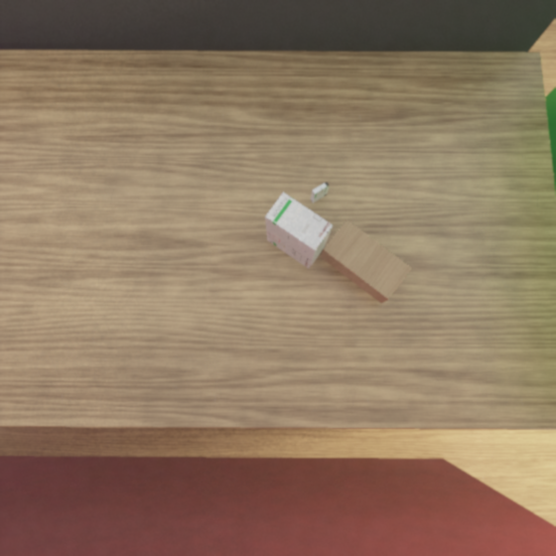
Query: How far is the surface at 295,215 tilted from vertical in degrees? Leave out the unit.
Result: 90
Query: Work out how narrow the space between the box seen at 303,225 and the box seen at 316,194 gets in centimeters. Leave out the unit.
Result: 6.3
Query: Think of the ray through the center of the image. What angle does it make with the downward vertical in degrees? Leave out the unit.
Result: 10
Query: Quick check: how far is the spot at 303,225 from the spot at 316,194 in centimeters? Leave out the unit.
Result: 14.5
